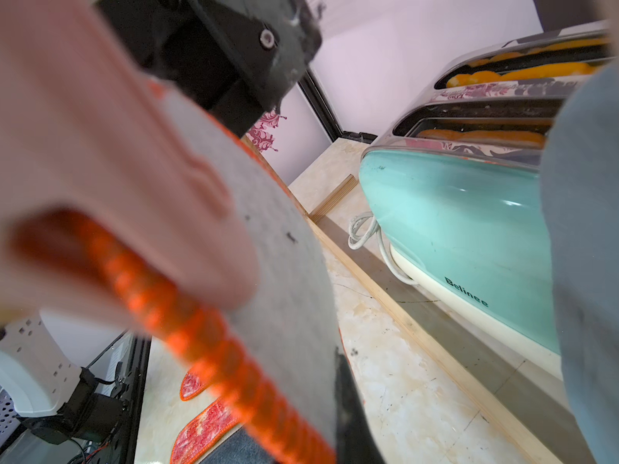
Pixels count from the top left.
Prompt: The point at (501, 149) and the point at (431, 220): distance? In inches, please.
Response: 2.8

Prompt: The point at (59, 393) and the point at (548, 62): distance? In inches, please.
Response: 27.3

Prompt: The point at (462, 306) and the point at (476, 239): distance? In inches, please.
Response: 4.7

